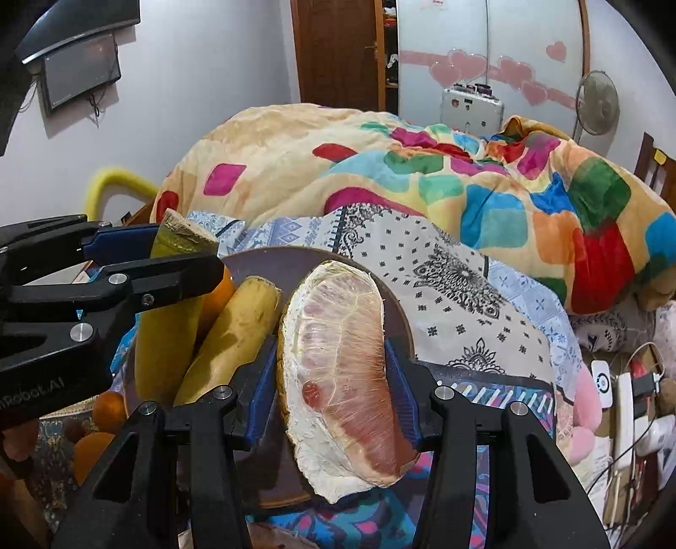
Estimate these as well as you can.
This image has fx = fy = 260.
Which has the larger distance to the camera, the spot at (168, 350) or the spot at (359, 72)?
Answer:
spot at (359, 72)
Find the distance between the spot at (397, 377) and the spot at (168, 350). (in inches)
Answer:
4.1
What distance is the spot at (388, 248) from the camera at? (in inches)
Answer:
11.2
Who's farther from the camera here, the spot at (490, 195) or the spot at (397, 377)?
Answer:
spot at (490, 195)
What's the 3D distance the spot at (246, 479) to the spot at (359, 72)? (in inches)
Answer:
103.2
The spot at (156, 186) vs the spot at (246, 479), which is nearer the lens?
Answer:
spot at (246, 479)
